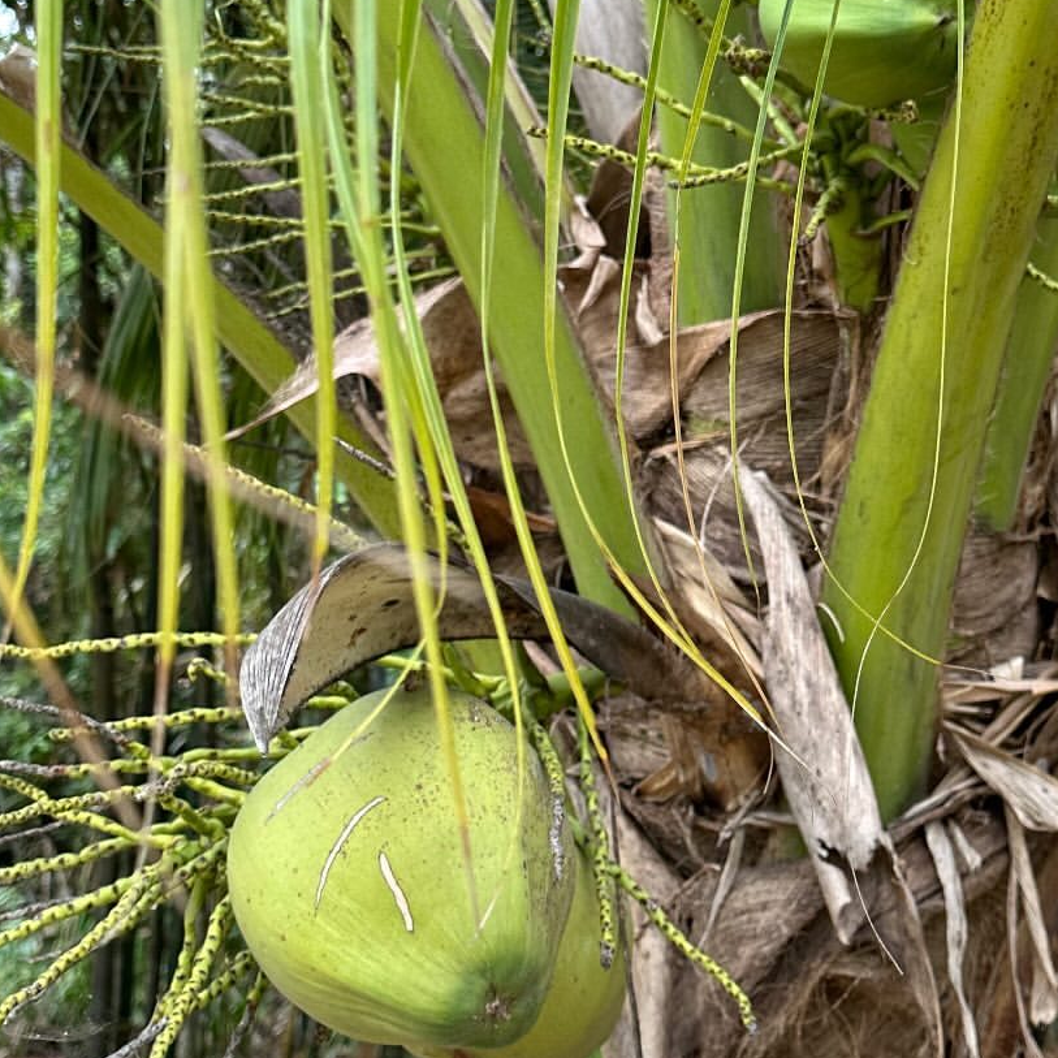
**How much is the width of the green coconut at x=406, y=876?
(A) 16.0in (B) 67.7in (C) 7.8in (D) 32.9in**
(C)

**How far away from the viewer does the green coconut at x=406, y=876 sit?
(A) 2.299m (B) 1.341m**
(B)

